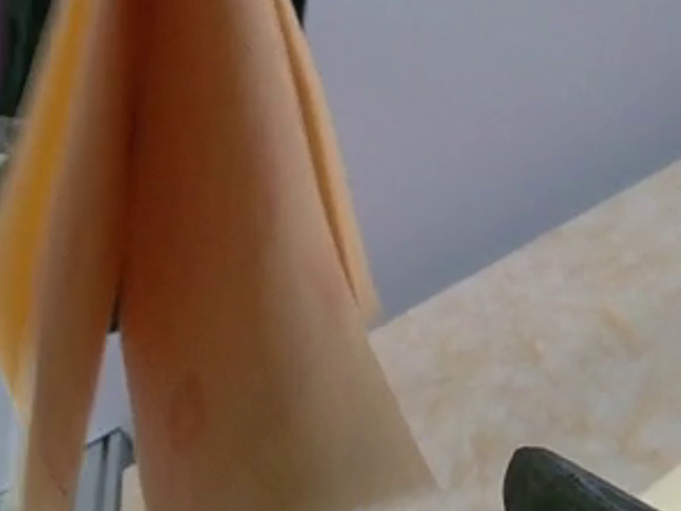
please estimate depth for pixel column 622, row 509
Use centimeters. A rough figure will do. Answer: ~12cm
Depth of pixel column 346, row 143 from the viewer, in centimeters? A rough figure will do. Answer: ~80cm
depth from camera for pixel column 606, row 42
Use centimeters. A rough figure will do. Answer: ~81cm
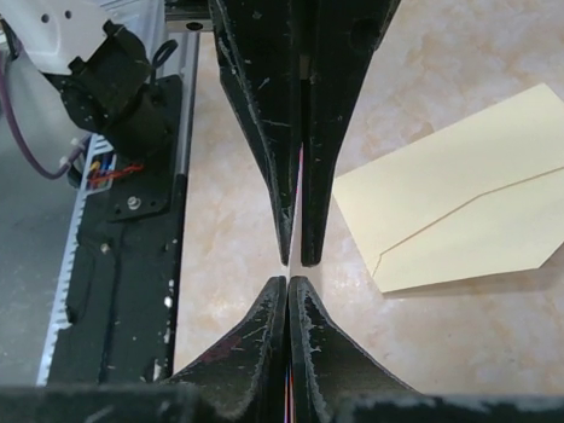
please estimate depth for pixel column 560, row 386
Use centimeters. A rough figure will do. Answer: ~34cm
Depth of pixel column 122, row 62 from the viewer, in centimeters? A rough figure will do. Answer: ~48cm
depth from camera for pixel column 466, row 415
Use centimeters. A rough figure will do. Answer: ~3cm
